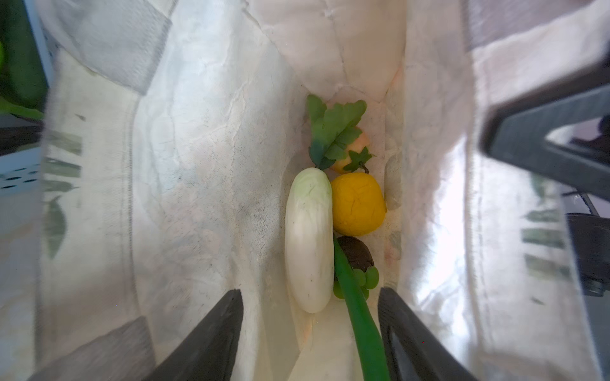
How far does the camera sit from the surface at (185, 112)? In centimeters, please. approx. 12.7 centimeters
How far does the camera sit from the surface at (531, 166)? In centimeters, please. approx. 6.9 centimeters
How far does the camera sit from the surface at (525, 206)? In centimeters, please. approx. 7.5 centimeters
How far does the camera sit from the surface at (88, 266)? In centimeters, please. approx. 9.3 centimeters
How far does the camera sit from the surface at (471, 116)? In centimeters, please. approx. 7.0 centimeters
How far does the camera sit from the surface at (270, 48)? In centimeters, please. approx. 15.7 centimeters
